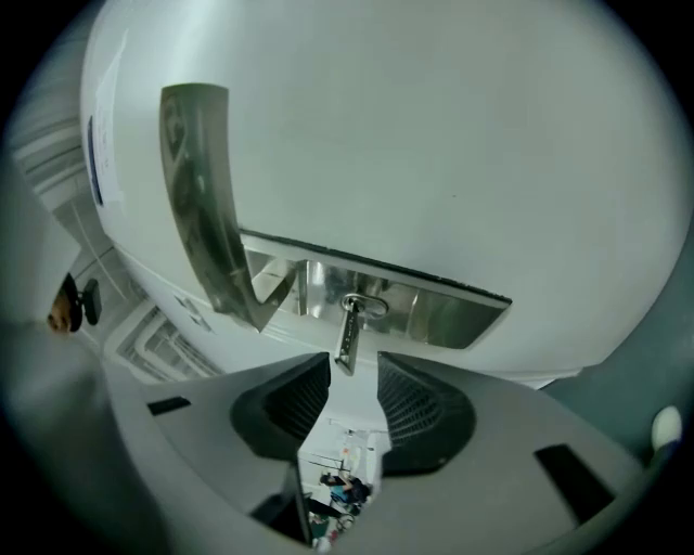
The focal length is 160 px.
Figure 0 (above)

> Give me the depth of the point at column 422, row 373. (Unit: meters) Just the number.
0.067
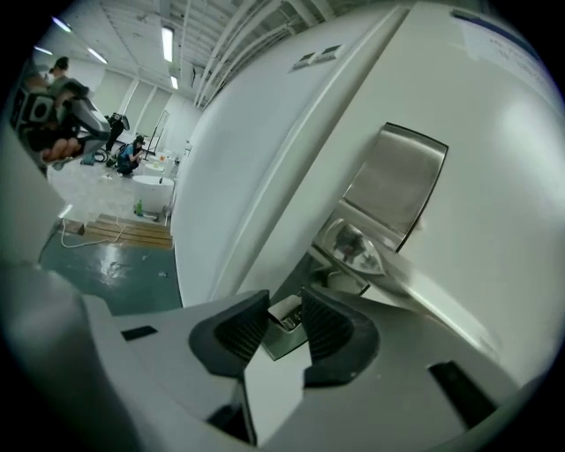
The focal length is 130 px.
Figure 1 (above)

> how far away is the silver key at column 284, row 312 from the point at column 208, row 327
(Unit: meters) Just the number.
0.071
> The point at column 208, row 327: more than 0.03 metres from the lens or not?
Yes
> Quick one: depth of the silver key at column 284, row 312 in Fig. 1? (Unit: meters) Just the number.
0.101
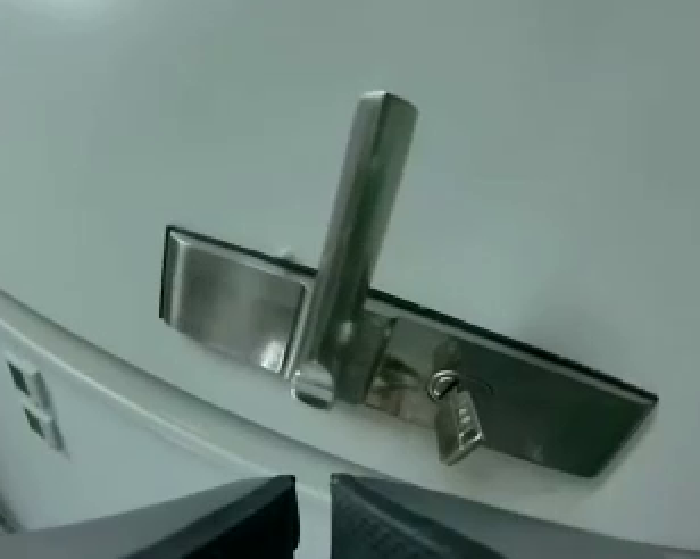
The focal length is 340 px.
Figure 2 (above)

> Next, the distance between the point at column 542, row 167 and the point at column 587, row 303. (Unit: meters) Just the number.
0.074
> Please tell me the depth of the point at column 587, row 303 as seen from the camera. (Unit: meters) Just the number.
0.166
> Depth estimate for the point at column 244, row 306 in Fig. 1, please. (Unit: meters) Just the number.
0.075
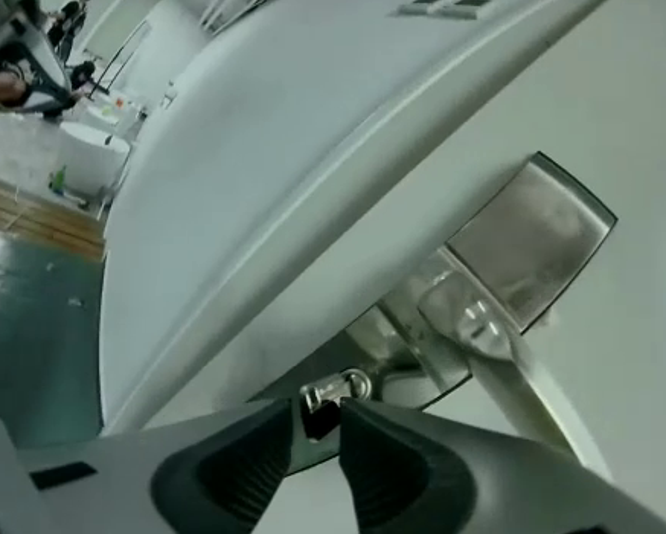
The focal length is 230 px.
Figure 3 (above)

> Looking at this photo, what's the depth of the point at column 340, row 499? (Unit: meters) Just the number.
0.124
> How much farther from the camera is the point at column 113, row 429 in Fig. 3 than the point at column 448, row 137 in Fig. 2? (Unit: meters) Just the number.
0.183
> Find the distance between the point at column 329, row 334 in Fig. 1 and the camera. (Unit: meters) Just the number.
0.067
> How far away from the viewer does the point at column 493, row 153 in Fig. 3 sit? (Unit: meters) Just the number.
0.161
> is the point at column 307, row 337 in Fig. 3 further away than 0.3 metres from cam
No
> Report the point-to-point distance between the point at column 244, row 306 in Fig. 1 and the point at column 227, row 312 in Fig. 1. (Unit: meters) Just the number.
0.014
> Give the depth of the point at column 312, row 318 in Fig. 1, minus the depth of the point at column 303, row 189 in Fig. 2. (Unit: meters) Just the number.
-0.085
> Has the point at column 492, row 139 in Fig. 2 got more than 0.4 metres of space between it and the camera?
No
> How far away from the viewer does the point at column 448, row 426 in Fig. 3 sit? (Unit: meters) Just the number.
0.066
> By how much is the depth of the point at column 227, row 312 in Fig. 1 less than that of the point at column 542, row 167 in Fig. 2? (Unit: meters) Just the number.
0.089
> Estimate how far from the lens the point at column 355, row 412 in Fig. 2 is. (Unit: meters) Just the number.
0.213
